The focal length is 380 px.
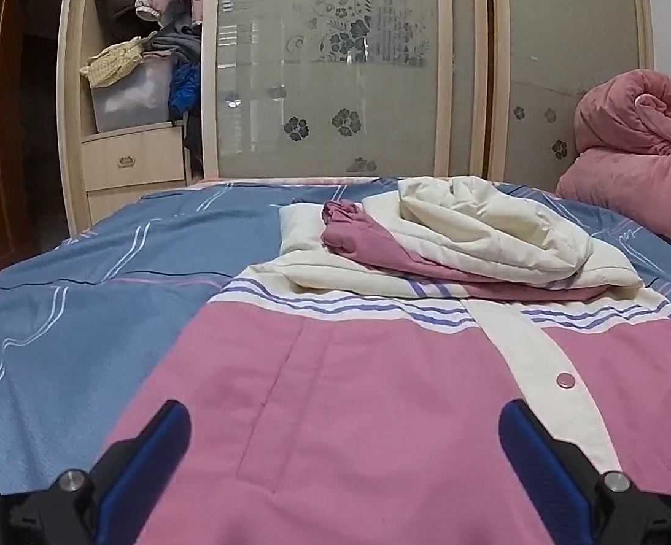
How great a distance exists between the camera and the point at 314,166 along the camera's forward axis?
1.213 meters

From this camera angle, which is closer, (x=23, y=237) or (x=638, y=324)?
(x=638, y=324)

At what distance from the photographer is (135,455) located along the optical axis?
75mm

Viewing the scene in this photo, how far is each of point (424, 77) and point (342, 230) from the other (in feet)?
3.251

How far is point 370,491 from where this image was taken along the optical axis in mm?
153

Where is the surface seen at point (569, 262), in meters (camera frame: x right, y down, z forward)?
(0.254, -0.014, 0.353)

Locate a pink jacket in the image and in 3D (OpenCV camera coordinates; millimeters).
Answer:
(354, 457), at (9, 91, 170)

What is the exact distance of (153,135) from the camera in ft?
3.826

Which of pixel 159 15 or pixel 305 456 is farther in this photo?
pixel 159 15

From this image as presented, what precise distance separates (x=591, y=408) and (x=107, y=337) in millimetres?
374

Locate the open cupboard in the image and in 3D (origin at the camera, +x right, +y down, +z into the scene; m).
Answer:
(133, 57), at (-0.708, -0.763, 1.028)

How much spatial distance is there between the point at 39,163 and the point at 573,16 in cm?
302.5

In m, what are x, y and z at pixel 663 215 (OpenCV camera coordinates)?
(0.782, -0.153, 0.638)

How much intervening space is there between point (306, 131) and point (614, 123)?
0.955 metres

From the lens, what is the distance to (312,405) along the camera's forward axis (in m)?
0.202

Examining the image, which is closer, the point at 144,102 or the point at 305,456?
the point at 305,456

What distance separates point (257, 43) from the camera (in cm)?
103.5

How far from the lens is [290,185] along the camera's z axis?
1.030 m

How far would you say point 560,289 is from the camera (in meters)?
0.359
